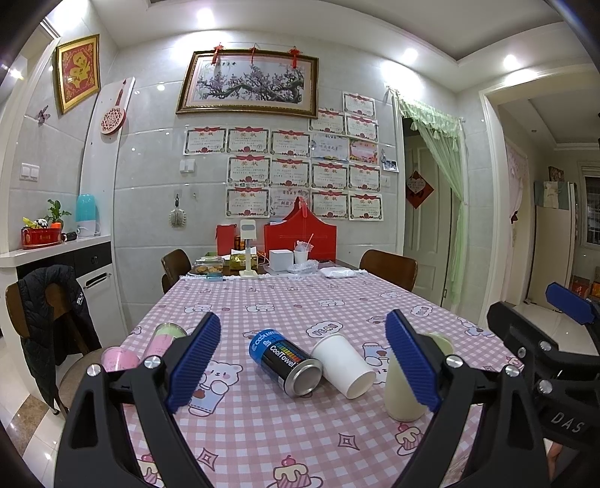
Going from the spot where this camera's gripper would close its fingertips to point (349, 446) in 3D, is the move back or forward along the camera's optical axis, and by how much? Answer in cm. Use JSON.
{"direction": "forward", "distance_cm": 5.8}

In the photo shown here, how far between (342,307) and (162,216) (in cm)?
123.9

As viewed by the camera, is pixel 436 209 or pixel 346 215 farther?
pixel 436 209

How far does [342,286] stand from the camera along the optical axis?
0.831 m

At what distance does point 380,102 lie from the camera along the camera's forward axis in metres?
1.517

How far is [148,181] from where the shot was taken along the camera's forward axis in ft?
3.957

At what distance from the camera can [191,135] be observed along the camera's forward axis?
123.6cm

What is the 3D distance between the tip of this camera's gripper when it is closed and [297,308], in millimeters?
506

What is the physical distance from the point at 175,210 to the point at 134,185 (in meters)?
0.371

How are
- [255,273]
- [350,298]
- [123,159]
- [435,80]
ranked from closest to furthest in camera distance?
[350,298] → [255,273] → [123,159] → [435,80]

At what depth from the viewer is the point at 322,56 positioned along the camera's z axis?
53.08 inches

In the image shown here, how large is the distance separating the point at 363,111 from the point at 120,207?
1.884 metres

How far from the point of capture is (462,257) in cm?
192.0

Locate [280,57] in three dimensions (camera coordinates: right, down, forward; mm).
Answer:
(-160, -1441, 1265)

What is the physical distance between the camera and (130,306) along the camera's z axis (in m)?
1.273

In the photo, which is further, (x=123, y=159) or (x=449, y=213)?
(x=449, y=213)

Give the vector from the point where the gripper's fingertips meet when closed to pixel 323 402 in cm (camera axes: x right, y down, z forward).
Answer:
(3.1, 17.4, 13.8)

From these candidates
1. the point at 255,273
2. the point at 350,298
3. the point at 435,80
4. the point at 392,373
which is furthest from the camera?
the point at 435,80

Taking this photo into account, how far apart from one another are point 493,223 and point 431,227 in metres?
0.716

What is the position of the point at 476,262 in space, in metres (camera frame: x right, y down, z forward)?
(1.734, 0.111, 1.818)

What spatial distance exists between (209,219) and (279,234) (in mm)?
466

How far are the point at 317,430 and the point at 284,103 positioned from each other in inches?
65.41

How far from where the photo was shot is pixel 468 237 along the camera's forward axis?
1907 mm

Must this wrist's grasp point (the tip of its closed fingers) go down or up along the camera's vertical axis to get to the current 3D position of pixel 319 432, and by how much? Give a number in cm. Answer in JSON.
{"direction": "down", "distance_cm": 18.1}

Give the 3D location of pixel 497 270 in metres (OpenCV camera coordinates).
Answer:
(1.869, 0.179, 1.623)

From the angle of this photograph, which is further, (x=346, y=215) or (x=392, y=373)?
(x=346, y=215)

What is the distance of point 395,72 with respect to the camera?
1.511 m
